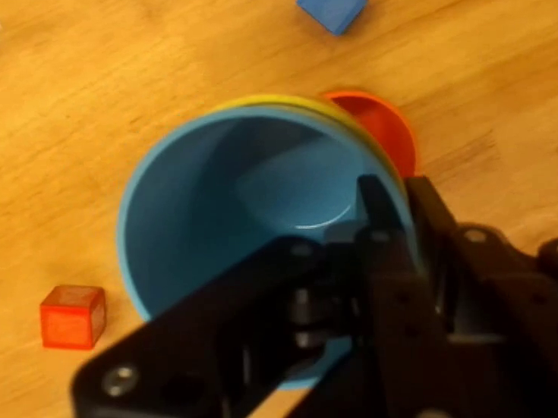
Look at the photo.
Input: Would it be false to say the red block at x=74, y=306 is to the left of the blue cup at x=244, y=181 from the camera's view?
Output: no
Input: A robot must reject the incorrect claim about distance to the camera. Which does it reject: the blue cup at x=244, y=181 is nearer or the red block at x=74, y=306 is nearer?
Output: the red block is nearer
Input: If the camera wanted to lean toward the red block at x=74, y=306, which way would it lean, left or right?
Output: left
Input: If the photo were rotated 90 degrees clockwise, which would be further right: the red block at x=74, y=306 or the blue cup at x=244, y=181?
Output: the blue cup
